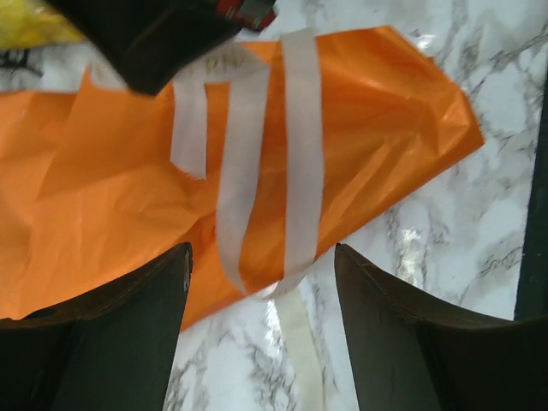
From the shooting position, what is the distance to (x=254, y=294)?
0.30 meters

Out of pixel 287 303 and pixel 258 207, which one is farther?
pixel 287 303

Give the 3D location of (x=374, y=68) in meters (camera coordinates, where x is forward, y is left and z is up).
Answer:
(0.252, -0.074, 0.106)

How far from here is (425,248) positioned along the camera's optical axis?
11.55 inches

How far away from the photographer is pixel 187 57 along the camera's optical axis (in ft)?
0.47

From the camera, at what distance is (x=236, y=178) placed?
0.753 feet

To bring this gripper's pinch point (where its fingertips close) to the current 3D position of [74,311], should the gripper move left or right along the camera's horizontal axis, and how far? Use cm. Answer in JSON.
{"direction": "left", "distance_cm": 4.0}

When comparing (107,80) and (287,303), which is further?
(287,303)

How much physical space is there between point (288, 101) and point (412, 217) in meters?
0.15

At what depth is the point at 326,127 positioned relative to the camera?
252 millimetres

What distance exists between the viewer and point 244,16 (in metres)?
0.10

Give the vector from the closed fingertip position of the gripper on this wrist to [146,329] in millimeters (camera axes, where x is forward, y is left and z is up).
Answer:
(-50, 32, -17)

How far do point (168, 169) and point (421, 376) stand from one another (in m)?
0.21

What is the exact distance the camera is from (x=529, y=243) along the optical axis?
284 millimetres

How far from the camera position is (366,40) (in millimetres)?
251

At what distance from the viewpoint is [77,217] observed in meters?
0.23

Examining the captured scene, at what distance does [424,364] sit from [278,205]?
18.7 centimetres

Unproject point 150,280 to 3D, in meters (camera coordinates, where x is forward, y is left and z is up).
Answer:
(0.102, 0.038, -0.022)

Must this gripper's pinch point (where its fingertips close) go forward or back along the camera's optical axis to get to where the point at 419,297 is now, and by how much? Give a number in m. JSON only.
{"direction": "back", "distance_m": 0.061}

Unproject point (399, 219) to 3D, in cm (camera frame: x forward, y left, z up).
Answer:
(29.5, -10.9, -0.9)

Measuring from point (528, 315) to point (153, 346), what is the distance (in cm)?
31.8

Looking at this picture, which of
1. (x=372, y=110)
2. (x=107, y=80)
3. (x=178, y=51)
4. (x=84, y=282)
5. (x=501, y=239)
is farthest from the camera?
(x=501, y=239)

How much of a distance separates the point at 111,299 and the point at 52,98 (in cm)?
26.2

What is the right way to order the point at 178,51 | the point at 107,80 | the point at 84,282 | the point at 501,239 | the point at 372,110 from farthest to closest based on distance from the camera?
the point at 501,239 > the point at 372,110 > the point at 84,282 > the point at 107,80 > the point at 178,51

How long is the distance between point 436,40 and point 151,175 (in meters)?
0.26

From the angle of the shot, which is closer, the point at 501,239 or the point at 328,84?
the point at 328,84

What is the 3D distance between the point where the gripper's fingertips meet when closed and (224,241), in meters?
0.09
